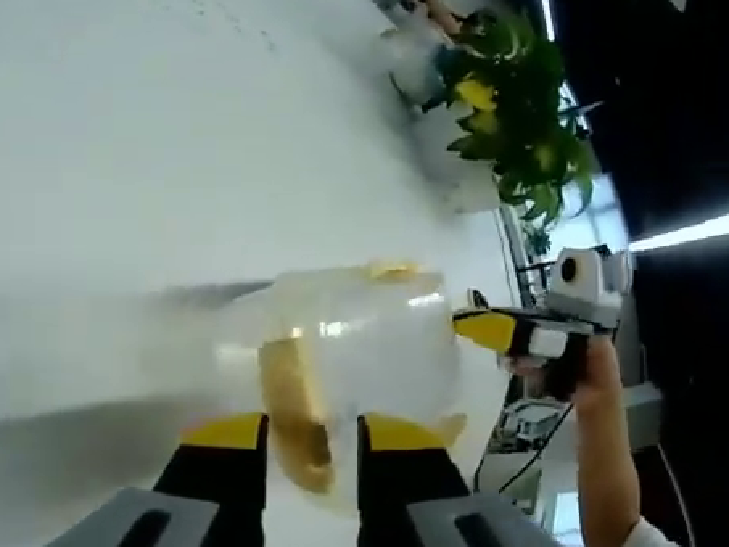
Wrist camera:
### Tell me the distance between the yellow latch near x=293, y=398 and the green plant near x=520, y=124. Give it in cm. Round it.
49

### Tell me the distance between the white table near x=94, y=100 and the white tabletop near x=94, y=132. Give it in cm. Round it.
2

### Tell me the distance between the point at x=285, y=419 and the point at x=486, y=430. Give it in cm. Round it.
60

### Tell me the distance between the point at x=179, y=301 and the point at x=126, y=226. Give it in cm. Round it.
5

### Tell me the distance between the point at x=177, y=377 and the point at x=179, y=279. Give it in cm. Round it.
5

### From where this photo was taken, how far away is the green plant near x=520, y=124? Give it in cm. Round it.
43

